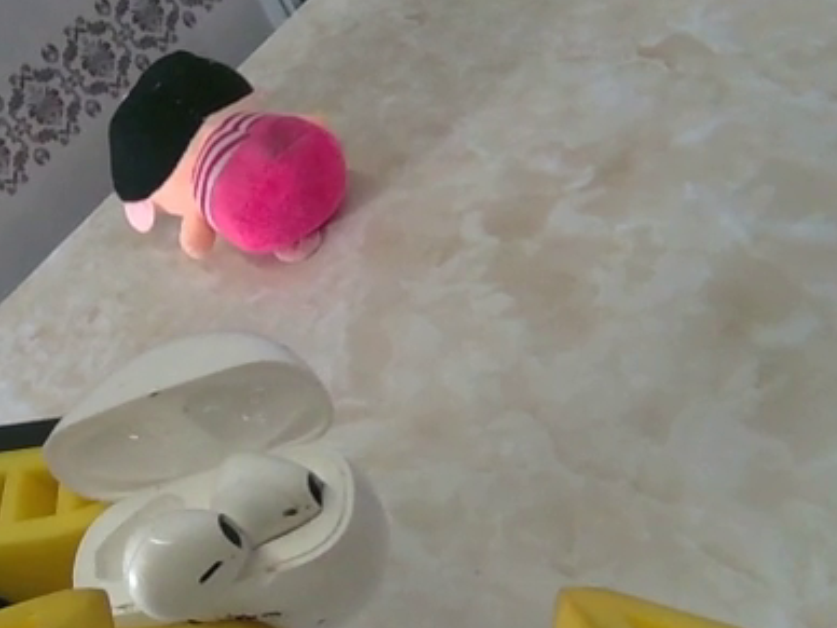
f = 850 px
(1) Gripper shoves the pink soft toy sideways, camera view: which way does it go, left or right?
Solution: left
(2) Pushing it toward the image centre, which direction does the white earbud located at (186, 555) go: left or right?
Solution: right
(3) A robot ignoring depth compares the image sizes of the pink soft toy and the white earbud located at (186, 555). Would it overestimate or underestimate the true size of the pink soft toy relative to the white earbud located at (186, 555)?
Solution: underestimate
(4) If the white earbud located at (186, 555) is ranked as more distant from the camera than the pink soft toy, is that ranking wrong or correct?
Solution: wrong
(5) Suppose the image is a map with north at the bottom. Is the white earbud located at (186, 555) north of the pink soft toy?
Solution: yes
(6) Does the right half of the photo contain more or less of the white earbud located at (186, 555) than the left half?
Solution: less
